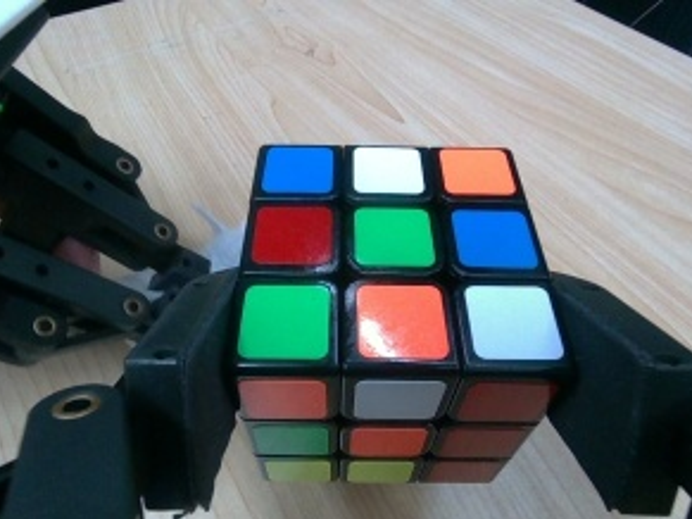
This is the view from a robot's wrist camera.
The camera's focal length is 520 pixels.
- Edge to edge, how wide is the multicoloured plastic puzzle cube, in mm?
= 48
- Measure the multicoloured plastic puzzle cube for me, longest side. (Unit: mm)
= 67
